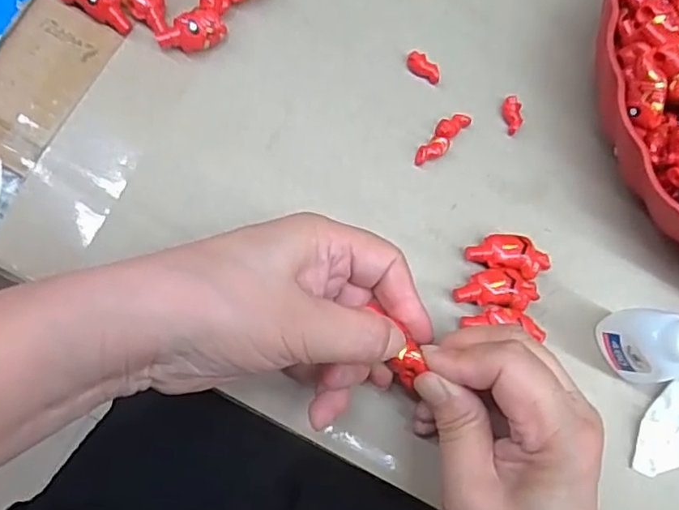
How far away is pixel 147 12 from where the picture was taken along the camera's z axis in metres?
0.292

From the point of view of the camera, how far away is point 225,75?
29.6 centimetres

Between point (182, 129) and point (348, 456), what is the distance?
6.61 inches

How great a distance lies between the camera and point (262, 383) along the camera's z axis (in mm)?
271

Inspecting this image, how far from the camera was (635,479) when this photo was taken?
277 mm

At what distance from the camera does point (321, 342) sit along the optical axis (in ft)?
0.695

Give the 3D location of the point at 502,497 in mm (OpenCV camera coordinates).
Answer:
(60, 89, 217)

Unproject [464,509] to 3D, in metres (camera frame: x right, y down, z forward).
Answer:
(0.047, 0.095, 0.220)

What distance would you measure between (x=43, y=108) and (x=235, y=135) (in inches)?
3.39

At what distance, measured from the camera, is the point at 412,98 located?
1.004ft

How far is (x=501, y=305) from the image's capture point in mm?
278

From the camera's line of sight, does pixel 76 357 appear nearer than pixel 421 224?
Yes

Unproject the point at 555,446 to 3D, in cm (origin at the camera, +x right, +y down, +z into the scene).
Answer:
(7.6, 6.7, 20.7)

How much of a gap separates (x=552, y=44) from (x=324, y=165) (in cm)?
13.8

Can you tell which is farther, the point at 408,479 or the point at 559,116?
the point at 559,116

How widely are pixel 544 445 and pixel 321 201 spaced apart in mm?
147

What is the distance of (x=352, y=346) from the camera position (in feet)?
0.701

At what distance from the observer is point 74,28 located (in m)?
0.294

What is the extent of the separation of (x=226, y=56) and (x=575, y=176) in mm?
181

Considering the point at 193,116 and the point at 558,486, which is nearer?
the point at 558,486

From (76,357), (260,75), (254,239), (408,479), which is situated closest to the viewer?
(76,357)

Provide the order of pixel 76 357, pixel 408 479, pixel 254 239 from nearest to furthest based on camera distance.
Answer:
pixel 76 357, pixel 254 239, pixel 408 479

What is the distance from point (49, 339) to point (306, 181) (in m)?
0.135
